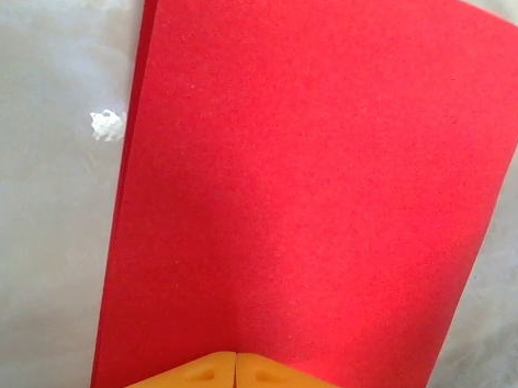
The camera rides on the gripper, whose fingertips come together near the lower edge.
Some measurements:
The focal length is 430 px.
side shift to align with the paper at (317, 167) (inches): right by 0.6
TCP to the paper along tool axis (inches): 0.6
EE-frame vertical error the paper (inches): up by 1.7
